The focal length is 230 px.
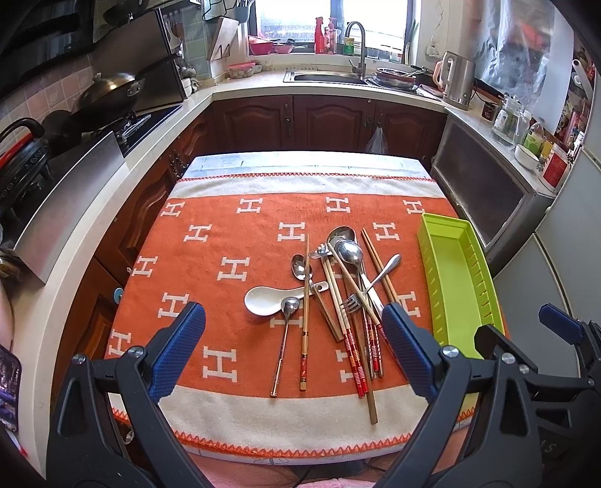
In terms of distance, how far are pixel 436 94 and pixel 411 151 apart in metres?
0.437

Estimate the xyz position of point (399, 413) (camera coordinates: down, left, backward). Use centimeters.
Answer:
(22.4, -13.2, -20.5)

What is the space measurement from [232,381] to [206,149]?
2.897ft

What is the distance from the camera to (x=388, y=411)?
8.18 inches

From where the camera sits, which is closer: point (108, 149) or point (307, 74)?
point (108, 149)

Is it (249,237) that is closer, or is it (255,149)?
(249,237)

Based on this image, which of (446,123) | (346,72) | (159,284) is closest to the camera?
(159,284)

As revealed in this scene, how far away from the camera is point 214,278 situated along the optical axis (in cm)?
34.6

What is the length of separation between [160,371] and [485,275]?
0.438 meters

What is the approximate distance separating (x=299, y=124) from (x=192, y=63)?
0.653 m

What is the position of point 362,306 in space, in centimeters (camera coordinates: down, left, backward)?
(10.1, -9.7, -30.8)

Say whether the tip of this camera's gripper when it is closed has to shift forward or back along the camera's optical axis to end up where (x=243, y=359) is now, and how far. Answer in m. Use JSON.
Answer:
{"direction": "forward", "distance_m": 0.133}

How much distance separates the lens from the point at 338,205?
454 millimetres

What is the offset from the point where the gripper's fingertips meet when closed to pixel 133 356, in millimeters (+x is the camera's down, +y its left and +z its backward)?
(12, 62, 67)

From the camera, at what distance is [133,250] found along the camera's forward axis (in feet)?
1.482

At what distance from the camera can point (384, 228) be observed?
0.414 metres

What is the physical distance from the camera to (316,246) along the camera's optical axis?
0.388 metres

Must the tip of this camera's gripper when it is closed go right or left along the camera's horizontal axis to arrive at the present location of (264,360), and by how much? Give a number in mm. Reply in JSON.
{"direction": "left", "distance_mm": 38}

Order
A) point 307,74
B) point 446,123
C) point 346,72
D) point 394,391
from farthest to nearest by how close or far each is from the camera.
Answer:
point 346,72 > point 307,74 > point 446,123 > point 394,391

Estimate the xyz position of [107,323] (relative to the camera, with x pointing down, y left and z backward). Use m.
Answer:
(0.180, 0.384, -0.335)

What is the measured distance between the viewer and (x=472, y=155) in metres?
0.704

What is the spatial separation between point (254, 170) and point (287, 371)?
1.470 ft

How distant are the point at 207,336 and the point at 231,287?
0.084 m

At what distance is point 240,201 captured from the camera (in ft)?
1.534

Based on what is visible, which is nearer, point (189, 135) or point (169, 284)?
point (169, 284)

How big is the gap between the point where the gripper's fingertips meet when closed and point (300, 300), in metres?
0.201

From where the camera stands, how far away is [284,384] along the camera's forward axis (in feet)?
0.794
